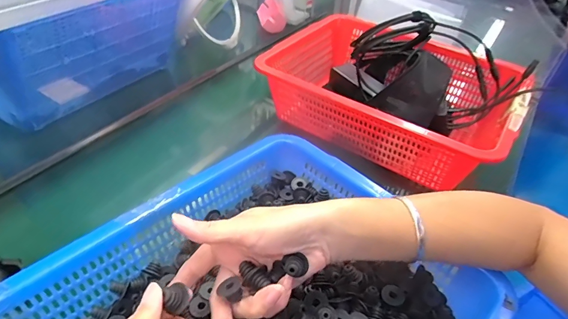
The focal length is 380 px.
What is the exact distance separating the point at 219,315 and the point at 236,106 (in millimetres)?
825

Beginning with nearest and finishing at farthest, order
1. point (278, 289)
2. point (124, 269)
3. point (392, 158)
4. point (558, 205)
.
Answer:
point (278, 289), point (124, 269), point (392, 158), point (558, 205)

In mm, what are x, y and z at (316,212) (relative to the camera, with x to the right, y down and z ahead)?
(25, 41, 298)

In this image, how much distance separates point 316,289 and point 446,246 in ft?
0.40

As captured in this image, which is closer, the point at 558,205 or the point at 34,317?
the point at 34,317

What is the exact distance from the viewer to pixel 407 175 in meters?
0.59

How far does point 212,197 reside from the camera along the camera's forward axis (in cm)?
41.6

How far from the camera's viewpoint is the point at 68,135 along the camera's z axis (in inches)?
28.19

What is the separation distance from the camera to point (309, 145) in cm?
46.2

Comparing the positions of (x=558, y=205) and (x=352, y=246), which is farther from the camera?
(x=558, y=205)

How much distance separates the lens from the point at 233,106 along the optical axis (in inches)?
40.36

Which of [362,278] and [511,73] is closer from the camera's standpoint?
[362,278]

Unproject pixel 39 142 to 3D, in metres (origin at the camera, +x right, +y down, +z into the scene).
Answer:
(-0.458, -0.031, 0.700)

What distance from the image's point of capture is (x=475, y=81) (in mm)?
691

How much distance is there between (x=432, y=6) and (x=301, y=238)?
81.5 centimetres

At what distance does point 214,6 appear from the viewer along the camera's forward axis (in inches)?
36.13

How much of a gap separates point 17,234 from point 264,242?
57.5cm

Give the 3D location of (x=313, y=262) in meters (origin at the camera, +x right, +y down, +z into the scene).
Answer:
(0.023, 0.081, 0.299)

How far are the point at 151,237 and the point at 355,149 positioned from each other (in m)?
0.36

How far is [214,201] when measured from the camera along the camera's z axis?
0.42 m

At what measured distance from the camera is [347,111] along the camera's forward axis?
56.3 centimetres

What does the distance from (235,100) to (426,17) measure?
560 millimetres

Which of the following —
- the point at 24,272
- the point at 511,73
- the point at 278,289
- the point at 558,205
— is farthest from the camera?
the point at 558,205
